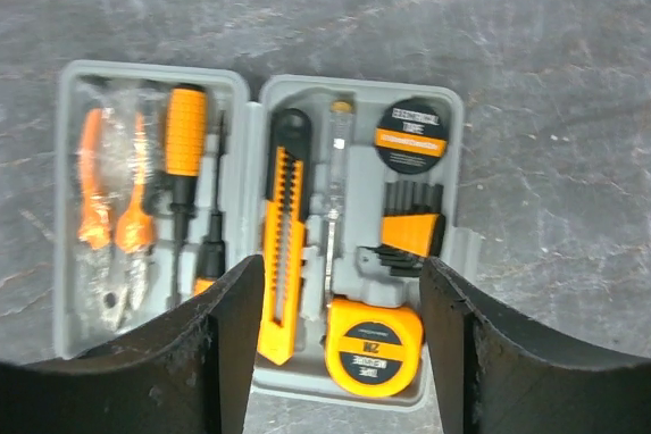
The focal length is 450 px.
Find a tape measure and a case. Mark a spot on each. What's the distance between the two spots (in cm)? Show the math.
Tape measure: pixel (373, 342), depth ≈ 27.5 cm
Case: pixel (360, 275), depth ≈ 28.3 cm
Difference across the image ≈ 4.1 cm
Depth difference = 28.3 - 27.5 = 0.8 cm
Distance = √(difference across the image² + depth difference²) = √(4.1² + 0.8²) = 4.2 cm
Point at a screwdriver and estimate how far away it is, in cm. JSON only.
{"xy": [210, 255], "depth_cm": 28.2}
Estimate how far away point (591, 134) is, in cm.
28.0
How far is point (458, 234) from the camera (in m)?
0.283
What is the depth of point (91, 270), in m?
0.289
